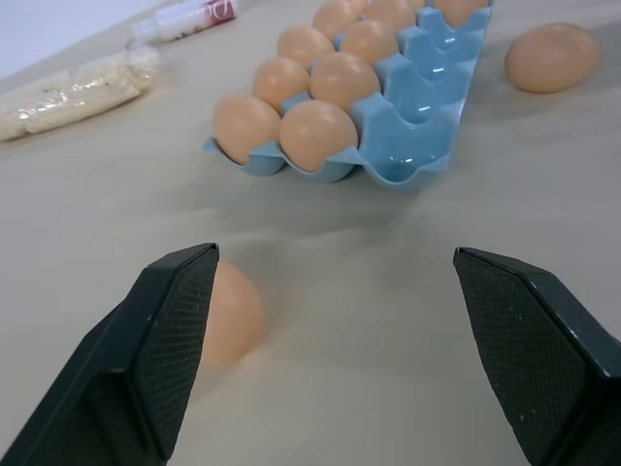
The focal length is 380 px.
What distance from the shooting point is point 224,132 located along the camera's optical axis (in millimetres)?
215

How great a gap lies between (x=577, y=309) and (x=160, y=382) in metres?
0.073

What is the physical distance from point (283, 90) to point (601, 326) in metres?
0.206

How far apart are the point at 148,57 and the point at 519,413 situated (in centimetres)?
42.2

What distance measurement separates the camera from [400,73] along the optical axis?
0.755 feet

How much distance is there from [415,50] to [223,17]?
0.355 m

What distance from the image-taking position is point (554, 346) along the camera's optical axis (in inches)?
2.49

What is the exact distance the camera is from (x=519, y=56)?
9.51 inches

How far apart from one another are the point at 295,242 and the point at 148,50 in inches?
12.09

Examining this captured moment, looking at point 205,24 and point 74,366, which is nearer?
point 74,366

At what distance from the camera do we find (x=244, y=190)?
240mm

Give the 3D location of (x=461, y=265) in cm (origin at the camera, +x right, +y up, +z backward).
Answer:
(4.0, -0.8, -10.2)

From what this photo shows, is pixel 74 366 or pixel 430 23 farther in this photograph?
pixel 430 23

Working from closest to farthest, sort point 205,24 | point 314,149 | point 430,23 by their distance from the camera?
point 314,149 < point 430,23 < point 205,24

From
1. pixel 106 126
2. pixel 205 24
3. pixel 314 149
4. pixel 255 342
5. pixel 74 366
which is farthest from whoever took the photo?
pixel 205 24

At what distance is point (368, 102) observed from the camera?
0.208 meters

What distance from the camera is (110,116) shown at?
1.203ft

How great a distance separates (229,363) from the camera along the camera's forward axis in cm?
14.3

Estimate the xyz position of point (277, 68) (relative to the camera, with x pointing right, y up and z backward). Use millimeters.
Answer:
(-20, 101, -232)

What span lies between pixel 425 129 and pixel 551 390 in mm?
163

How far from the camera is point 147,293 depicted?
6.9cm

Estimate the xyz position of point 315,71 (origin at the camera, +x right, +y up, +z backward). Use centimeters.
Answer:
(0.3, 9.4, -22.0)
